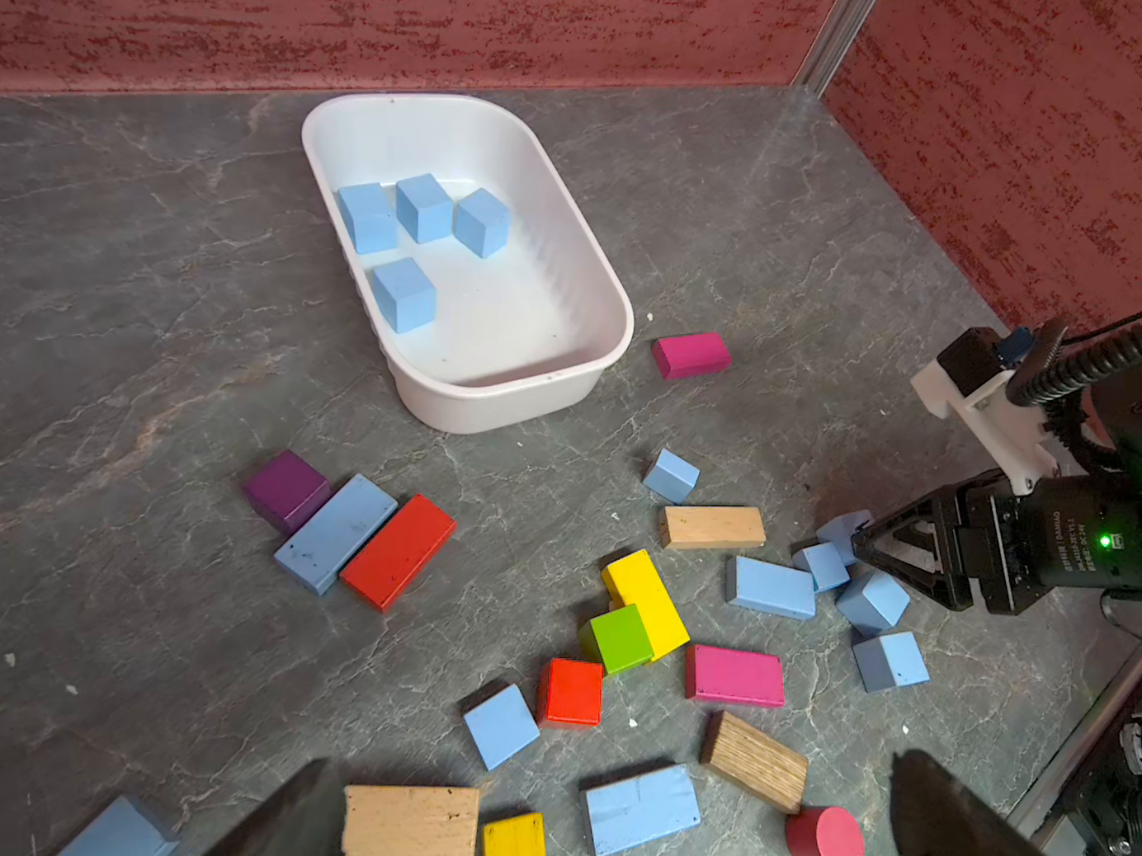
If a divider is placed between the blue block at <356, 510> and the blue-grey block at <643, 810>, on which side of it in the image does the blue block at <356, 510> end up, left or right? Left.
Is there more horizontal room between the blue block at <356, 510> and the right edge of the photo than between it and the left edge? Yes.
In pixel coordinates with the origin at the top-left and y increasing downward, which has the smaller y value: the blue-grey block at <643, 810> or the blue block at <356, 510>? The blue block.
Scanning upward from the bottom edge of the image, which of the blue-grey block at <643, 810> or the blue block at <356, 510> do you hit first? The blue-grey block.
